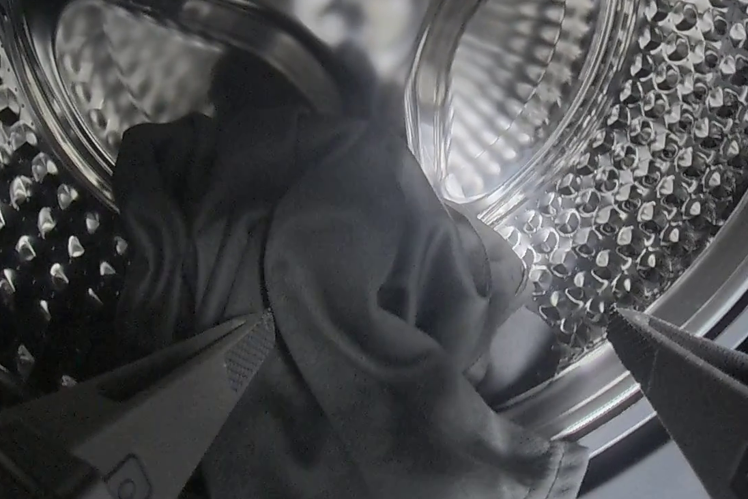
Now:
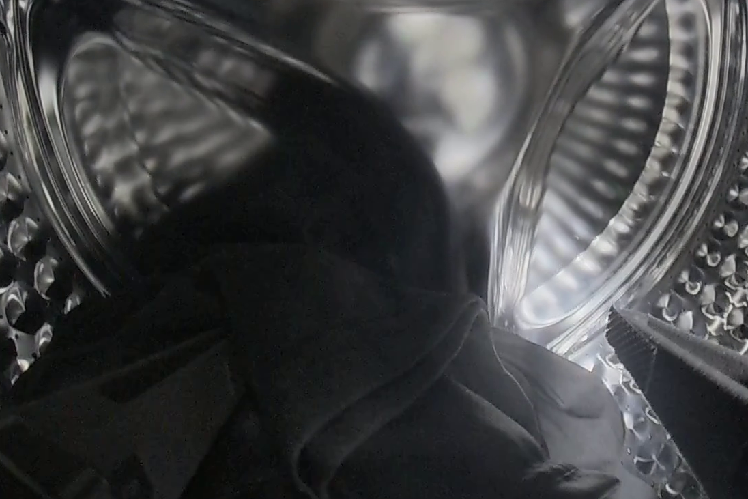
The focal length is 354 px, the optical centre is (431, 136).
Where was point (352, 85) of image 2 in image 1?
[288, 17]
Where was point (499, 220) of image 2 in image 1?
[409, 114]
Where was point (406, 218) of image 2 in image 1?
[337, 114]
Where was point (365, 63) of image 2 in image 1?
out of view
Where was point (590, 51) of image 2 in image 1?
out of view
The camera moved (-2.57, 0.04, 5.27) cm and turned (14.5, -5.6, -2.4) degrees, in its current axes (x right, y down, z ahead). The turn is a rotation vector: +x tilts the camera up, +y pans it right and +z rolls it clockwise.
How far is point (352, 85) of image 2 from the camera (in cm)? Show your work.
Same point in image 1: (288, 17)
Lens distortion: too large to triangulate
Estimated depth ≈ 15.4 cm
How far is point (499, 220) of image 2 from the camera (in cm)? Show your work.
Same point in image 1: (409, 114)
Lens distortion: small
With the camera's turn undone = (409, 114) rotated by (-14.5, 5.6, 2.4) degrees = (443, 204)
Parallax in x = 443 - 499 = -56 px
Pixels from centre = 443 - 431 = 12 px
Depth = (focal length * move right - pixels from centre * move ahead) / parallax = (354 * (-2.57) - 12 * 5.27) / (-56) = (-909.78 - 63.24) / (-56) = -973.02 / (-56) = 17.4 cm
